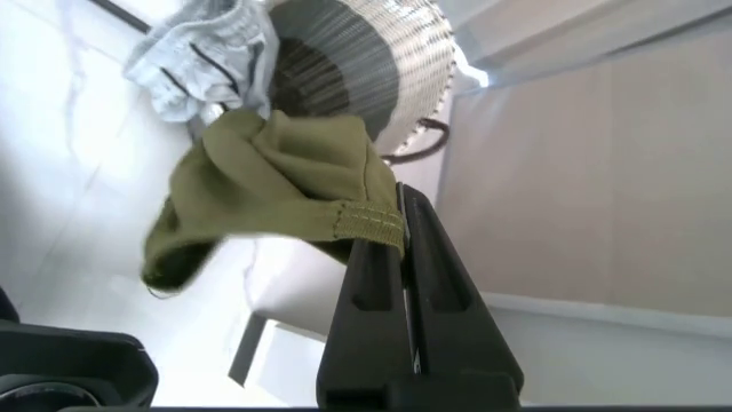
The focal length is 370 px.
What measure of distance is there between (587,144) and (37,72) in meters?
1.320

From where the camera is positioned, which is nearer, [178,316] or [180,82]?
[180,82]

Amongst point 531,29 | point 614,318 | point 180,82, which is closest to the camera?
point 180,82

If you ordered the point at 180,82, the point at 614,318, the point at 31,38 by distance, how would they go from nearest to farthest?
the point at 180,82 < the point at 31,38 < the point at 614,318

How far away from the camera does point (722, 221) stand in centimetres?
80.1

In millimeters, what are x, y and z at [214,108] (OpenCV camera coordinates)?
(-174, -118, 443)

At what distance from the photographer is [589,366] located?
0.874m

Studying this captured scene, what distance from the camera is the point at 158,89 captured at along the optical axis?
47.7 cm

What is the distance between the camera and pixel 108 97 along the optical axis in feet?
2.436

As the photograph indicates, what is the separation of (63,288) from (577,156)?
50.61 inches

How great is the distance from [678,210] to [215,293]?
3.607 ft

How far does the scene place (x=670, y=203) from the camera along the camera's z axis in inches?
34.59

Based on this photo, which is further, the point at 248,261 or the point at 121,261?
the point at 248,261

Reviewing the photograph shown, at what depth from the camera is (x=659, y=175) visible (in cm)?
91.6

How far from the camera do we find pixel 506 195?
1.183 m

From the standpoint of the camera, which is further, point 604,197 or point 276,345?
point 604,197

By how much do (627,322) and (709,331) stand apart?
141 millimetres

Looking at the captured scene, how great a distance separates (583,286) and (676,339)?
207mm

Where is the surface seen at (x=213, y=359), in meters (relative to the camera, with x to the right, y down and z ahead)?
(-0.329, 0.343, 0.827)

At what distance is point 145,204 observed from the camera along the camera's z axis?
771mm

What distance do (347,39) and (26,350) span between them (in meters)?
0.759

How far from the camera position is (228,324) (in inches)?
33.59

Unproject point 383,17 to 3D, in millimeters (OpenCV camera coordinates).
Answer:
(47, -382, 748)
